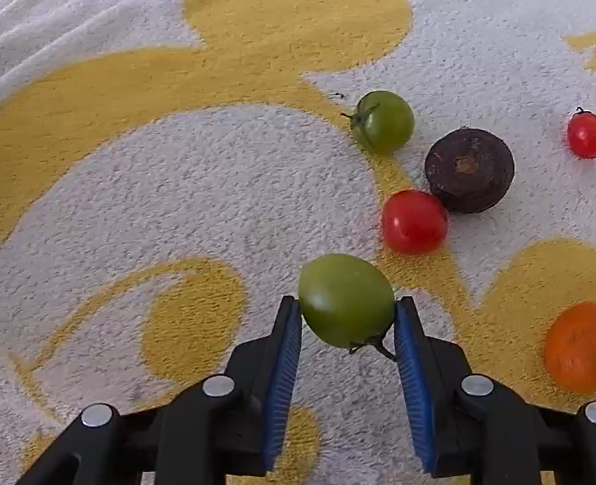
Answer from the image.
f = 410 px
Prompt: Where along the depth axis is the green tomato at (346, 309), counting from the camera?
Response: That's 11.5 centimeters.

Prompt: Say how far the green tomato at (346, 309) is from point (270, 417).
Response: Around 4.6 centimeters.

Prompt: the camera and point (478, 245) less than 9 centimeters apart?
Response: nope

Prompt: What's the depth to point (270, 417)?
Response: The depth is 7.6 centimeters.

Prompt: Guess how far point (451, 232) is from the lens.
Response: 17.6 centimeters from the camera.

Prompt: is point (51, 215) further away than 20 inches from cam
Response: nope

